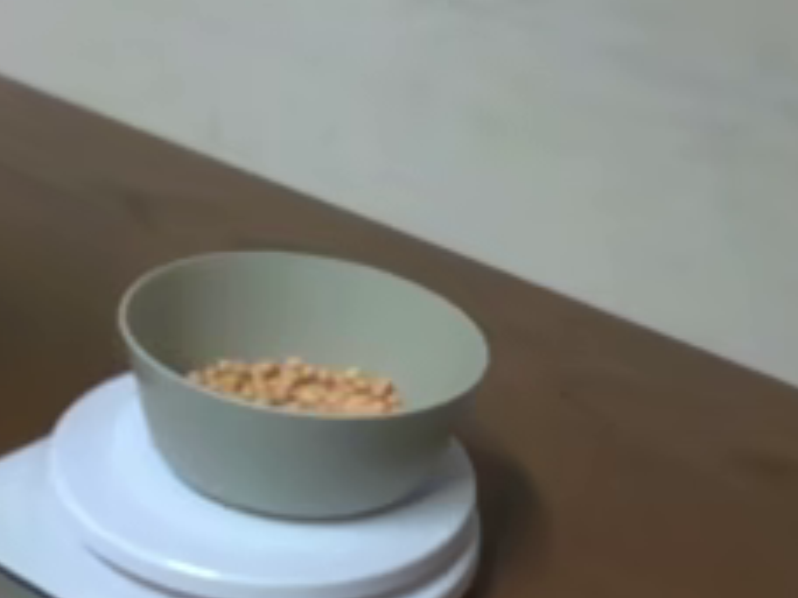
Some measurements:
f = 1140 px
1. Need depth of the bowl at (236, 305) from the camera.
417 millimeters.
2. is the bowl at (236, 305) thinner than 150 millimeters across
Yes.
